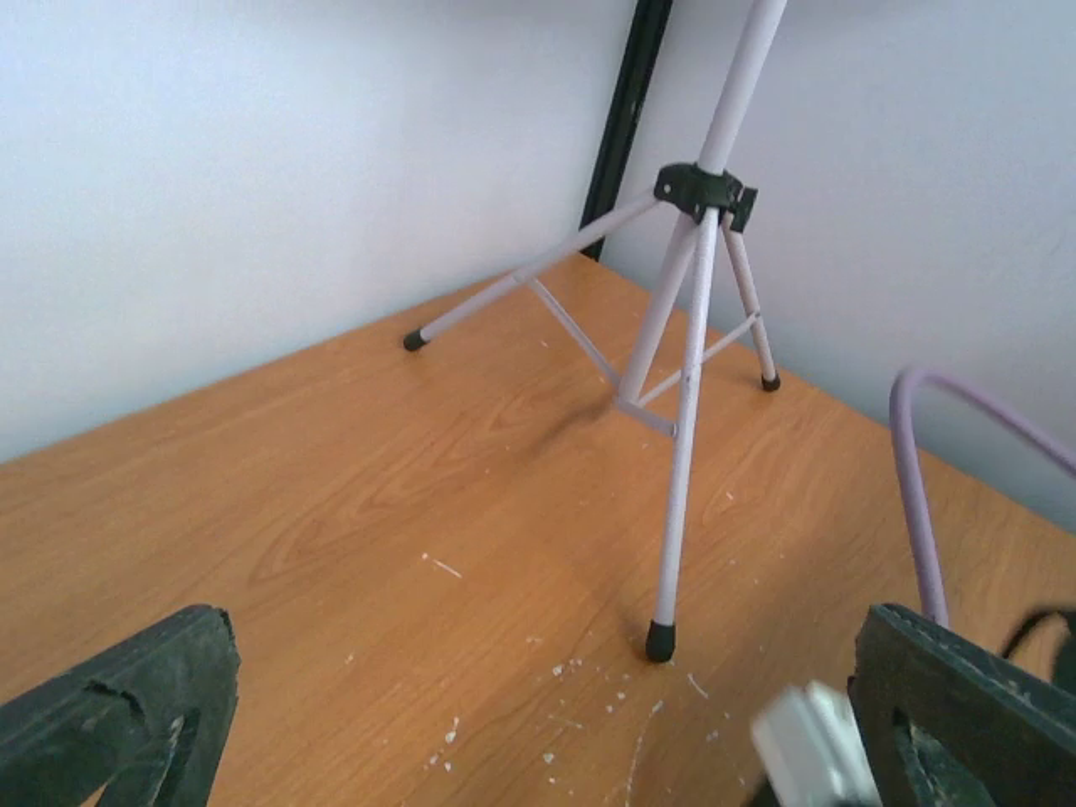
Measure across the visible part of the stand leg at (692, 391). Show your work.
Real size ≈ 30.6 cm
Edges: (658, 662), (715, 211)
Size in the image = √((715 − 658)² + (662 − 211)²) = 455 px
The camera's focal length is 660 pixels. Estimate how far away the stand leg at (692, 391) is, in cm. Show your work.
Distance from the camera = focal length × real size ÷ size in the image = 660 × 30.6 ÷ 455 = 44.4 cm
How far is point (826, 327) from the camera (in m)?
0.761
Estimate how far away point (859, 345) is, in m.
0.744
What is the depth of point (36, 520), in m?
0.440
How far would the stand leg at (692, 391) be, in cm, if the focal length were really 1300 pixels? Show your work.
Distance from the camera = focal length × real size ÷ size in the image = 1300 × 30.6 ÷ 455 = 87.4 cm
